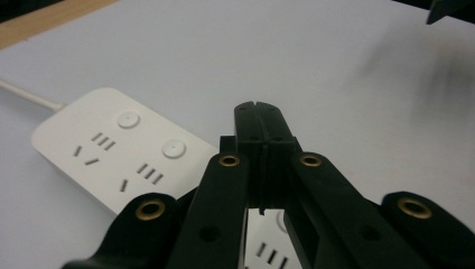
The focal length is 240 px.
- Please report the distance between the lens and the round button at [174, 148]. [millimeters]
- 159 mm
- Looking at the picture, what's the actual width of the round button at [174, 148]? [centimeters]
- 1.5 cm
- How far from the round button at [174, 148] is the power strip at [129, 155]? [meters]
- 0.029 m
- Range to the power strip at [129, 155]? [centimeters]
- 15.6 cm
